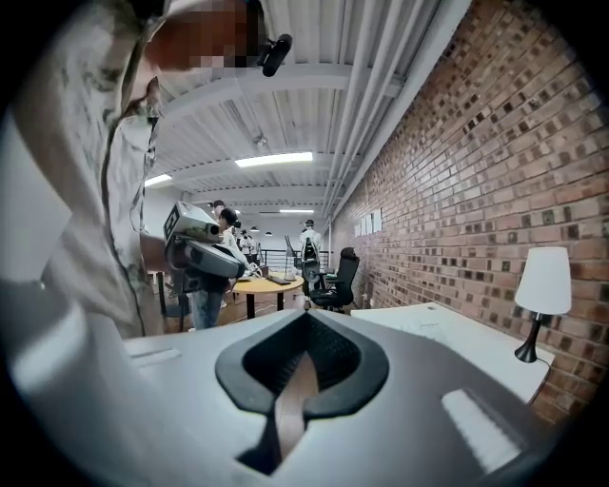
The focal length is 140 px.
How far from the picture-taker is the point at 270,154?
1.809 m

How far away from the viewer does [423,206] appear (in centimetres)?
90.0

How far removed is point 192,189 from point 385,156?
5910 mm

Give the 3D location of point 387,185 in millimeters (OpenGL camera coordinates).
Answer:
(925, 636, -1462)

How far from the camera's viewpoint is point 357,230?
2694 millimetres

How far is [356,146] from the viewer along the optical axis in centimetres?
174.9

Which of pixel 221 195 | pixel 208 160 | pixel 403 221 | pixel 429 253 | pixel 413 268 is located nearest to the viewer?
pixel 429 253

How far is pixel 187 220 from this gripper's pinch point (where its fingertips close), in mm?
227

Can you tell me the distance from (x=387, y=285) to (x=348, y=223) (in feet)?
7.208

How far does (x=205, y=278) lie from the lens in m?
0.206

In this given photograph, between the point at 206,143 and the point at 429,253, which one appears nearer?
the point at 429,253

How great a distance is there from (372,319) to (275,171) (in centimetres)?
370.9

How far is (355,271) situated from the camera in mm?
1854

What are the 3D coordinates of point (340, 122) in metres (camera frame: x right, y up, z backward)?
(0.495, 1.776, -1.768)

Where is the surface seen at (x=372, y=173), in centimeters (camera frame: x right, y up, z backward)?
(95.2, 97.5, -187.6)

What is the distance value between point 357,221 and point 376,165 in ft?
3.825

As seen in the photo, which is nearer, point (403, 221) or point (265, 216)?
point (403, 221)

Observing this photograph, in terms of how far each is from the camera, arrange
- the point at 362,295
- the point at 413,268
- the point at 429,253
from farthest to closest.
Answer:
the point at 362,295 > the point at 413,268 > the point at 429,253

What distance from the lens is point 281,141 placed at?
2.256 m

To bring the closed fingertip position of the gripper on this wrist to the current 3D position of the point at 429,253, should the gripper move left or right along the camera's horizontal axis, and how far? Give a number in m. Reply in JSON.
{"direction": "right", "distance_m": 0.882}

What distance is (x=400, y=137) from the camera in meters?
1.085

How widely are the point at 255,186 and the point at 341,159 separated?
3071 mm

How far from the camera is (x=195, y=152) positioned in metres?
2.297

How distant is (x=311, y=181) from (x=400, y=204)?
10.251 ft

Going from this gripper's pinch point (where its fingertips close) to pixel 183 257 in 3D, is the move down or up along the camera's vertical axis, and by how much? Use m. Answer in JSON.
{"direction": "up", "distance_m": 0.026}

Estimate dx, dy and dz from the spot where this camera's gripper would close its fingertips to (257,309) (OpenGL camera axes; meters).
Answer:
(-0.881, -1.186, -2.233)
